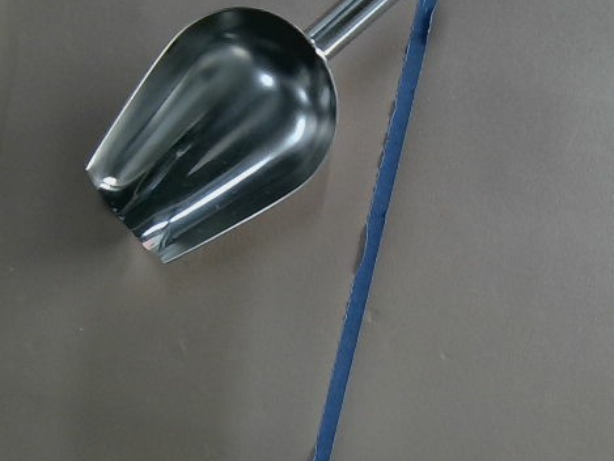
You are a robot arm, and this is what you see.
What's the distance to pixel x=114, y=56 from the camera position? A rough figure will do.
0.35 meters
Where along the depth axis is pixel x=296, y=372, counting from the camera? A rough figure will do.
0.36 meters
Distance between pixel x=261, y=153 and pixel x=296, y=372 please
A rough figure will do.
0.13 meters
